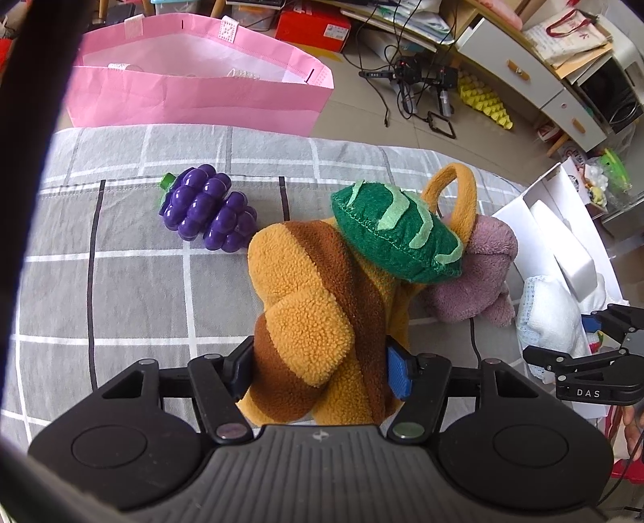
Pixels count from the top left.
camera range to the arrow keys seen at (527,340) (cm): Can't see any arrow keys.
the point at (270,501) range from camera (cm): 4
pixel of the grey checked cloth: (133,289)
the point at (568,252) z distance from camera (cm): 24
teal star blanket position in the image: Not visible.
